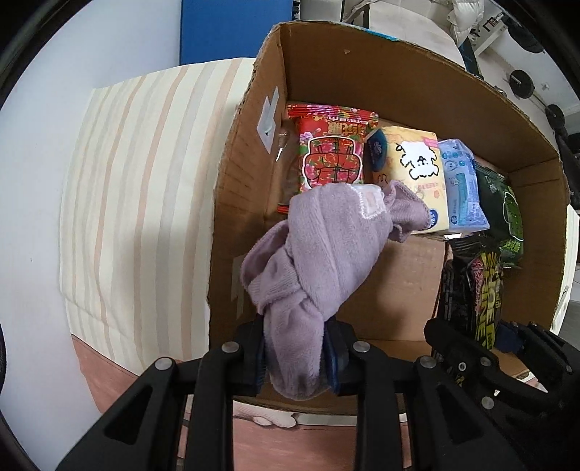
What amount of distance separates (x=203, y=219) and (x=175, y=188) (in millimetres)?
48

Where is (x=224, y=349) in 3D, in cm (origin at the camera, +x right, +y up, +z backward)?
(-2.5, -3.9, -7.4)

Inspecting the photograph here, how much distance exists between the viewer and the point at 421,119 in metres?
0.168

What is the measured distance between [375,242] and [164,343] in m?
0.266

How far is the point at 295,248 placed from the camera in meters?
0.087

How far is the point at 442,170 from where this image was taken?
0.503 ft

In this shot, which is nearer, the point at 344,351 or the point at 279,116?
the point at 344,351

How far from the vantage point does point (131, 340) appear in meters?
0.225

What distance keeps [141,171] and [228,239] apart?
185mm

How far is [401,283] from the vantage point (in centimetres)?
20.1

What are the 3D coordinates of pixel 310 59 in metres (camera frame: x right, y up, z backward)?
(0.014, 0.144, -0.126)

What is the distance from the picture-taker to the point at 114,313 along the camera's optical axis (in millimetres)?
223

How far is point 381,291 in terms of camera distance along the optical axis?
0.202 metres

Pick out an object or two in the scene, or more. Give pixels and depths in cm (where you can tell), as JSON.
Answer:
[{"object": "knotted lilac towel", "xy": [319, 246], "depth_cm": 8.4}, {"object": "striped cloth", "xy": [127, 180], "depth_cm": 20.7}, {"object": "open cardboard box", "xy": [326, 83], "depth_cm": 15.5}, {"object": "blue board", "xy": [232, 28]}, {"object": "wipes pack", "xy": [464, 187], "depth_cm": 15.5}]

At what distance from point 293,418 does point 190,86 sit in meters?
0.440

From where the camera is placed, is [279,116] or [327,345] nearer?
[327,345]

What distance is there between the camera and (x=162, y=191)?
208 mm

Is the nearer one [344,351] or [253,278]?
[344,351]
